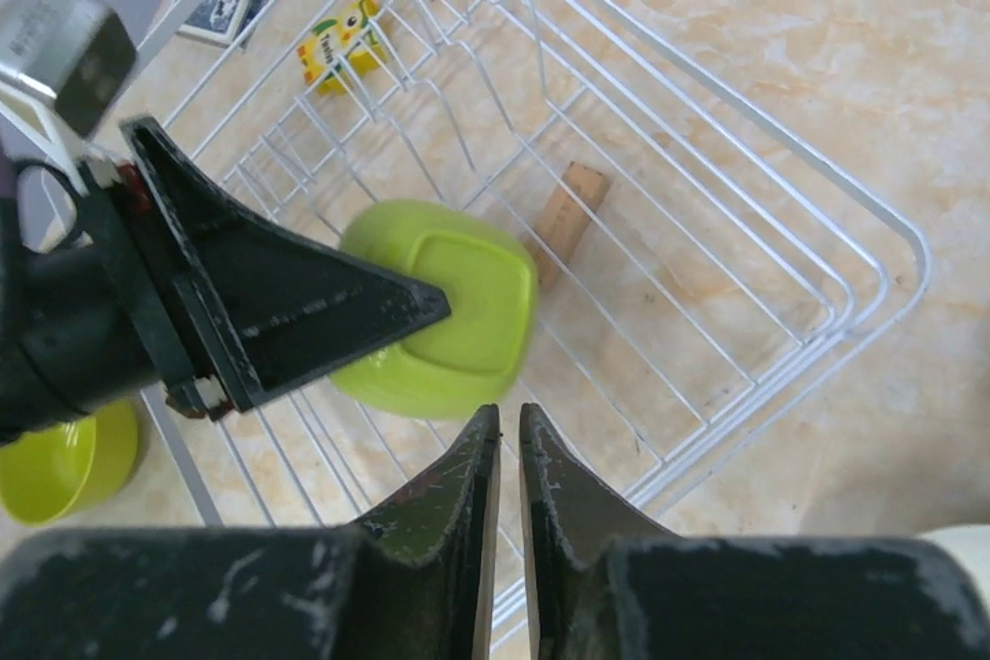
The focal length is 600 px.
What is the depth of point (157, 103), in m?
0.53
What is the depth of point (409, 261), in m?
0.24
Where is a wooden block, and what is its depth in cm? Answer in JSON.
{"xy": [563, 220], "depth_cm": 35.3}
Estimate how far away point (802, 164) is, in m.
0.33
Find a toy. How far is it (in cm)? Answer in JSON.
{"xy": [341, 41], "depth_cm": 44.4}
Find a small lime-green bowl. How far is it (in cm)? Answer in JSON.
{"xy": [442, 371], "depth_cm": 25.0}
